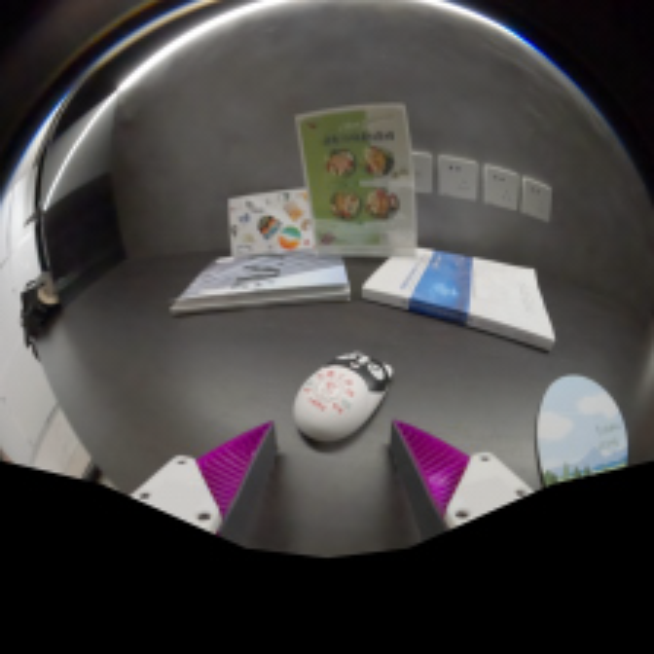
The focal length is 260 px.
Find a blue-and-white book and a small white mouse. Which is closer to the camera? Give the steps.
Blue-and-white book: at (471, 290), depth ≈ 34.8 cm
Small white mouse: at (343, 392), depth ≈ 19.7 cm
Depths: 19.7 < 34.8
Closer: small white mouse
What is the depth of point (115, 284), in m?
0.595
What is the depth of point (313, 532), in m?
0.130
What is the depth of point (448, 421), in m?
0.200
